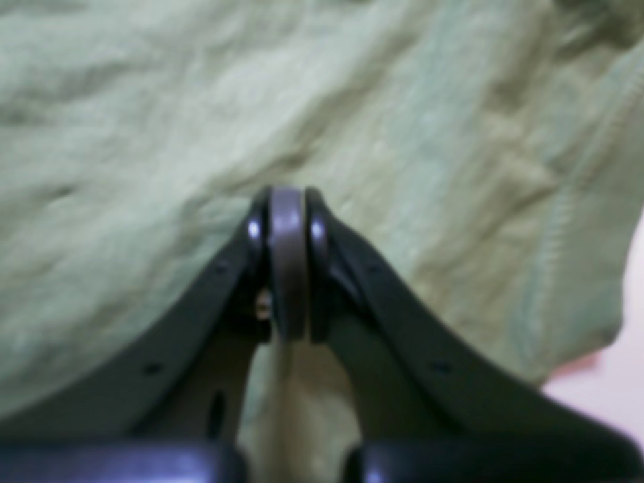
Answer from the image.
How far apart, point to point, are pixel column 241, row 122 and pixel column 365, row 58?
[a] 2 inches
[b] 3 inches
[a]

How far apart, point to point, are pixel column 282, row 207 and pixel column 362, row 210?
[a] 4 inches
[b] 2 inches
[b]

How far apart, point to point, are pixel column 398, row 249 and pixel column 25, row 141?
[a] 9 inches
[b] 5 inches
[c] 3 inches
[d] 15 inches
[b]

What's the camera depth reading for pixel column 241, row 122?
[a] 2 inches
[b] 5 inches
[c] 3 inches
[b]

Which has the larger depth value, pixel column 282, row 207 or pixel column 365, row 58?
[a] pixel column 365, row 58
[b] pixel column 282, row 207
[a]

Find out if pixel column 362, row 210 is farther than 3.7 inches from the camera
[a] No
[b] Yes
[b]

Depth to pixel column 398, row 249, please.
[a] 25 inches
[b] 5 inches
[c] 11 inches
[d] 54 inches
[b]

